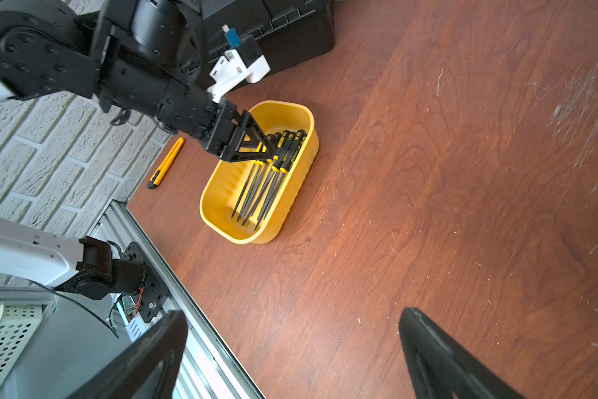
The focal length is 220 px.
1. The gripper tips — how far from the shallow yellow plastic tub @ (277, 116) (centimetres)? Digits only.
41.0
